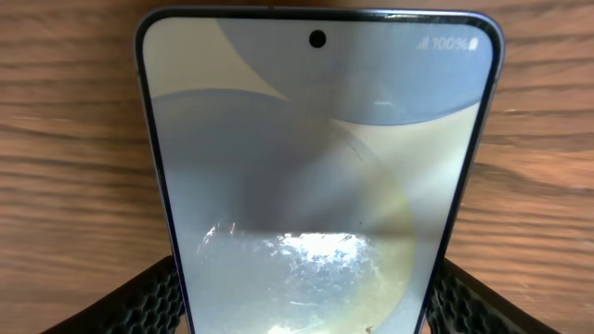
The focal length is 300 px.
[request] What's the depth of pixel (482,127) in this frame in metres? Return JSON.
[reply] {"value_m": 0.067}
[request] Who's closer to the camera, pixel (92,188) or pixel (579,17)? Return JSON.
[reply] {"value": "pixel (579,17)"}
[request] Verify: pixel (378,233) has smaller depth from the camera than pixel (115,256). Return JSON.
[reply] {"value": true}
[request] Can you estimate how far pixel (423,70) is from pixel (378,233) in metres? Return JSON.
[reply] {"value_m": 0.041}
